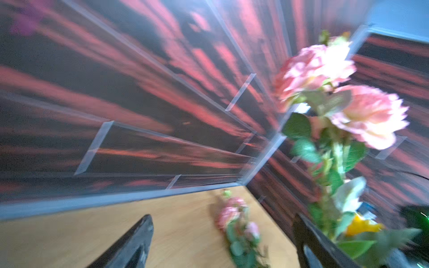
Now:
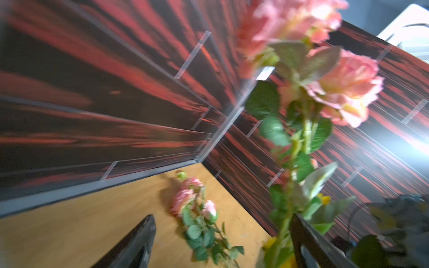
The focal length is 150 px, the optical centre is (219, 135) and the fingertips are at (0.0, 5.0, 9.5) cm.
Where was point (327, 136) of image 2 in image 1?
[360, 157]
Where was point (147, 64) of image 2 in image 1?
[208, 102]
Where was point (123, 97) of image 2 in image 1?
[190, 126]
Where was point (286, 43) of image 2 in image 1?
[307, 91]
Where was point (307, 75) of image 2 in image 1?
[329, 109]
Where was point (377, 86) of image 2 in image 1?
[397, 114]
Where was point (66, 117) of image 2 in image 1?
[156, 140]
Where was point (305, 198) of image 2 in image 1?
[339, 210]
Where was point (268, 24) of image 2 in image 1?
[293, 81]
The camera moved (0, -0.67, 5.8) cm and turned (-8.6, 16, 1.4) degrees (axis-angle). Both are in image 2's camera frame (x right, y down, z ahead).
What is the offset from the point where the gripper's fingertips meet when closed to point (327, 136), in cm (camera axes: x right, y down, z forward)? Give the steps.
Match in image 1: (360, 157)
Lens distortion: small
Without the rotation = (360, 157) rotated by (8.6, -16, -1.4) degrees = (296, 130)
Parallax in x = 296 - 327 = -31 px
Pixels from centre = 296 - 219 = 77 px
Depth = (focal length * move right - pixels from centre * move ahead) / parallax = (150 * 0 - 77 * 5.8) / (-31) = (0 - 446.6) / (-31) = -446.6 / (-31) = 14.4 cm
Right of the camera = (x - centre x) * depth / focal length = (327 - 219) * 14.4 / 150 = 10.4 cm
Down from the camera = (y - centre y) * depth / focal length = (136 - 135) * 14.4 / 150 = 0.1 cm
Offset = (right, down, depth) - fingertips = (10.4, 0.1, 14.4) - (0.0, 5.0, 9.5) = (10.4, -4.9, 4.9) cm
Between the fingers? no
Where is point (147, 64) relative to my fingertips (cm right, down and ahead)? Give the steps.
Match in image 1: (208, 102)
Lens distortion: small
Without the rotation = (208, 102) rotated by (8.6, -16, -1.4) degrees = (161, 75)
Parallax in x = 161 - 147 = 14 px
Pixels from centre = 161 - 219 = -58 px
Depth = (focal length * move right - pixels from centre * move ahead) / parallax = (150 * 0 - (-58) * 5.8) / 14 = (0 - (-336.4)) / 14 = 336.4 / 14 = 24.0 cm
Right of the camera ~ -11.4 cm
Down from the camera ~ -10.7 cm
Offset = (right, down, depth) - fingertips = (-11.4, -10.7, 24.0) - (0.0, 5.0, 9.5) = (-11.4, -15.7, 14.5) cm
Between the fingers? no
